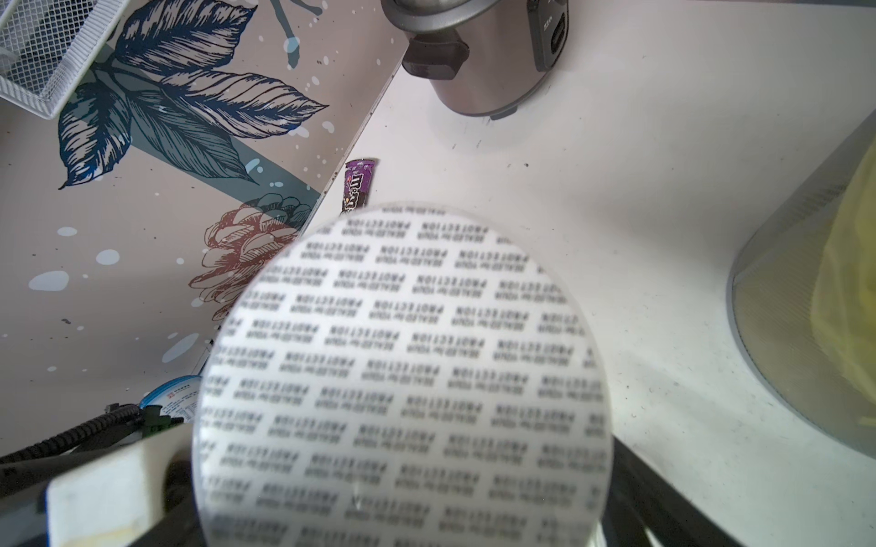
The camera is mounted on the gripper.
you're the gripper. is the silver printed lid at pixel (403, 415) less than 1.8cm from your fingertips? Nope
